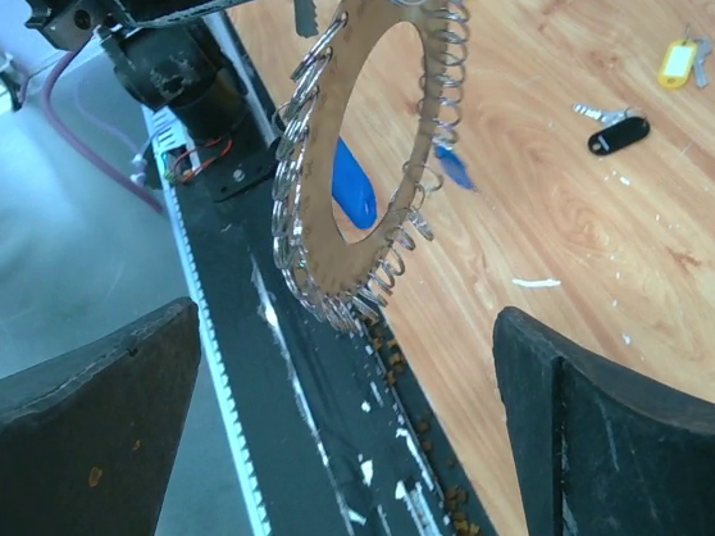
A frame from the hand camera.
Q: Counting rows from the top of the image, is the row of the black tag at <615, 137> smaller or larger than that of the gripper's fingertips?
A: smaller
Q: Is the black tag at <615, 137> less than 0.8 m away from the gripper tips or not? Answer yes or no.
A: yes
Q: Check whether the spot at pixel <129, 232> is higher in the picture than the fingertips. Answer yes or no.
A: yes
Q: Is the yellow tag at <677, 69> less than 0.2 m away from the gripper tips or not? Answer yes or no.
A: no
